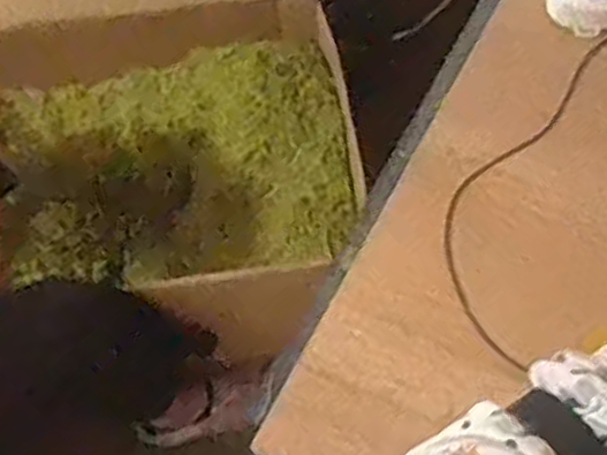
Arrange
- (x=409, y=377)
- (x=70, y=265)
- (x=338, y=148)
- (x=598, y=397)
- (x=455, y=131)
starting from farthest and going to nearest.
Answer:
(x=70, y=265) > (x=338, y=148) > (x=455, y=131) > (x=409, y=377) > (x=598, y=397)

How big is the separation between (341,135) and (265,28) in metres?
0.274

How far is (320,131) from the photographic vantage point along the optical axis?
1248 mm

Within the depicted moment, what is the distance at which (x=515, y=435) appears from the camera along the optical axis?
0.351 m

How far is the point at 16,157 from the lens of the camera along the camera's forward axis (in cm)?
133.5

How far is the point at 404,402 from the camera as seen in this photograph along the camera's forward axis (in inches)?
24.87

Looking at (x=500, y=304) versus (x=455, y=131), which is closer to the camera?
(x=500, y=304)

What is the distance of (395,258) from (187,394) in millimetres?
752

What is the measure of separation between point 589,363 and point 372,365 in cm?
29.4

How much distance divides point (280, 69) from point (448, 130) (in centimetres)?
58.0

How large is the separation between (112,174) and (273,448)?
828 millimetres

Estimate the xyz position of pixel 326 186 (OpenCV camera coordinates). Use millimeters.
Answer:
(35, -60, 1211)

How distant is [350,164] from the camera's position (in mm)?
1230

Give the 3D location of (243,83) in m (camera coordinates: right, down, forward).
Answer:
(-0.086, -0.213, 1.259)

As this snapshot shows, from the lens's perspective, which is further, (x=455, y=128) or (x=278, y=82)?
(x=278, y=82)

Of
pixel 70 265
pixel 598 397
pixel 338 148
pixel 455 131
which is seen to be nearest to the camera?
pixel 598 397

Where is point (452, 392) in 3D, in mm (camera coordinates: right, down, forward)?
(113, 125, 632)

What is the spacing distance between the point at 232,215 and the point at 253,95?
0.182 meters

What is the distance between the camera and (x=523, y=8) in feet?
2.614

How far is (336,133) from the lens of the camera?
125.1 cm

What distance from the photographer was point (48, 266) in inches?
54.26

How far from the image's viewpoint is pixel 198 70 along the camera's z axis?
1404 mm

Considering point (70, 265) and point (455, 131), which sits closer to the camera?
point (455, 131)
